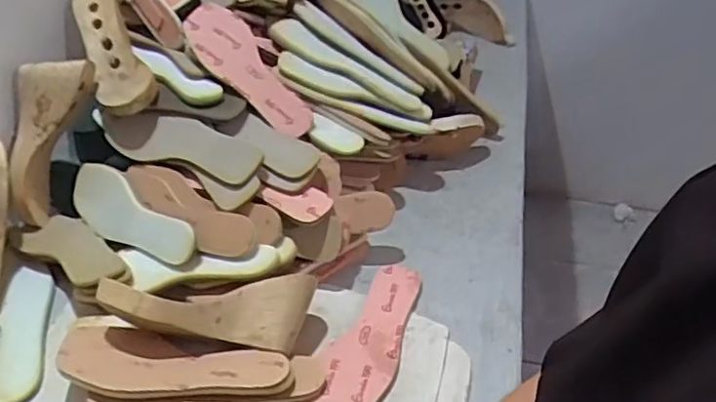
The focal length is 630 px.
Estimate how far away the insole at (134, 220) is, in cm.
80.6
